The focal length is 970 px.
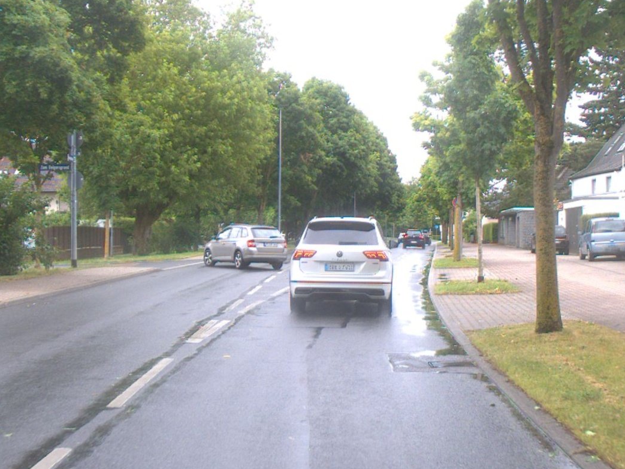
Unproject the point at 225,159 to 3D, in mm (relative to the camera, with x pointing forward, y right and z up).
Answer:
(51123, -4622, 3780)

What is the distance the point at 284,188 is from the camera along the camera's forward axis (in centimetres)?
7453

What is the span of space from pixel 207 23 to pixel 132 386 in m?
49.3

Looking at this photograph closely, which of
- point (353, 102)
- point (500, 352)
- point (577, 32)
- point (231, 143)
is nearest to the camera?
point (500, 352)

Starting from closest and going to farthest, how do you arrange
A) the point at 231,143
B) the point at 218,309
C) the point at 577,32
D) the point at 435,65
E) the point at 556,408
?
the point at 556,408
the point at 577,32
the point at 218,309
the point at 435,65
the point at 231,143

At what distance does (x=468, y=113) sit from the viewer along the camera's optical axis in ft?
78.7

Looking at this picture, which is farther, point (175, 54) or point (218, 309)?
point (175, 54)

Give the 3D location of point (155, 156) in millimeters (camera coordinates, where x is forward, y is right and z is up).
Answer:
(43900, -7133, 3353)

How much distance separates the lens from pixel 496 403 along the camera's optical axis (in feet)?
27.3

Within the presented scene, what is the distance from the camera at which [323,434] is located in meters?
7.05

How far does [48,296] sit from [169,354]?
28.0 feet

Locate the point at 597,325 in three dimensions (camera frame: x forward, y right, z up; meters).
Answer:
(12.69, 3.73, -1.13)

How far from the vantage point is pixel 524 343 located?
11.6 m

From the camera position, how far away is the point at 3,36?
65.9 ft

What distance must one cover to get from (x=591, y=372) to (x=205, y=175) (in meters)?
44.9

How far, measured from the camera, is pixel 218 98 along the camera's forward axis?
163ft

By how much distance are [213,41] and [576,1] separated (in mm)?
42619

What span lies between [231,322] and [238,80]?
3847 centimetres

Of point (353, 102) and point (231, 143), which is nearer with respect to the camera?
point (231, 143)

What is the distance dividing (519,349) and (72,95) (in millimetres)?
13358

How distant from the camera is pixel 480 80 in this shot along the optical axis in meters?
24.5

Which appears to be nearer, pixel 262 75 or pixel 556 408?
pixel 556 408

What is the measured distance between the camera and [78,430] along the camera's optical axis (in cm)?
697
